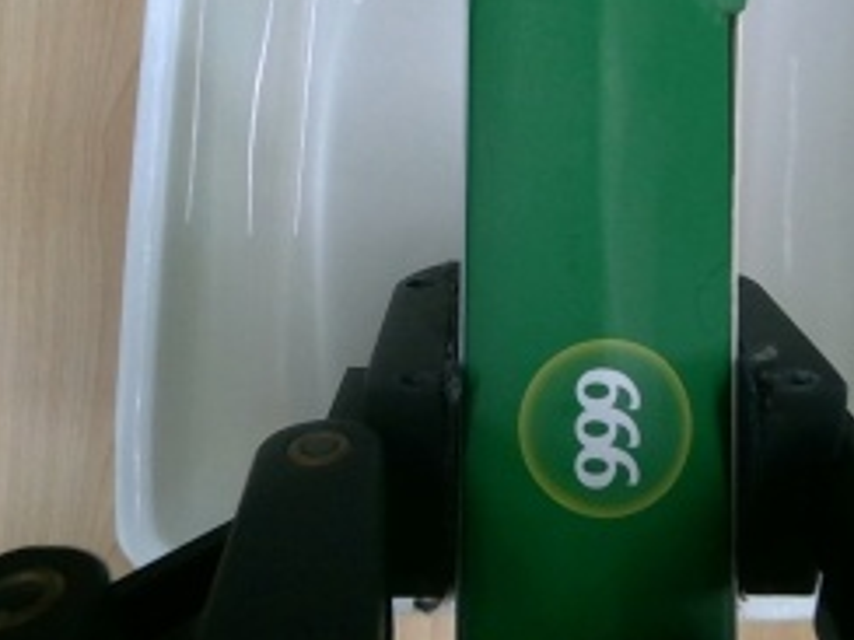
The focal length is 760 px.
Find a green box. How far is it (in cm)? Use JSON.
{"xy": [596, 571], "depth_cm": 8.0}
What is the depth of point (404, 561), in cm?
8.2
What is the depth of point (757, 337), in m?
0.09
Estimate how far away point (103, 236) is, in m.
0.27
